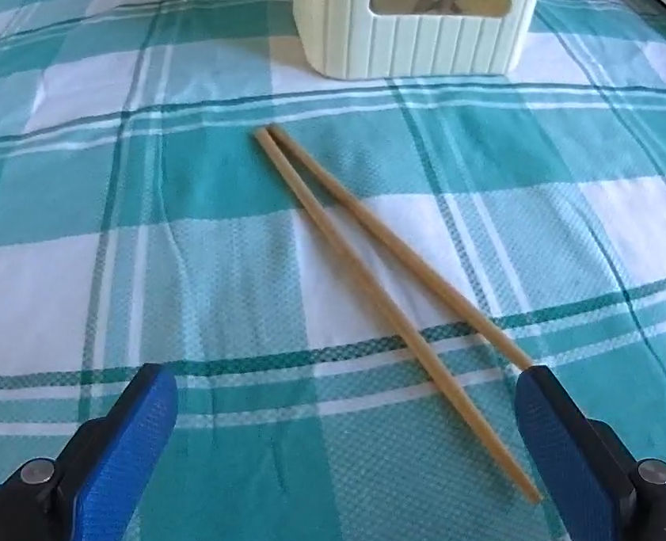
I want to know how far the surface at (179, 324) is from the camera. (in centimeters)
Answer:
20.1 cm
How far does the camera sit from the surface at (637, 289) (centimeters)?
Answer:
21.9 cm
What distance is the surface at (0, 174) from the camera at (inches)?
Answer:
9.8 in
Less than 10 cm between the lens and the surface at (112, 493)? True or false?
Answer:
true
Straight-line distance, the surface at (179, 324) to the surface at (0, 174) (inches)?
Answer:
6.7 in
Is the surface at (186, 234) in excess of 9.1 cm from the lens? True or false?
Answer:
true
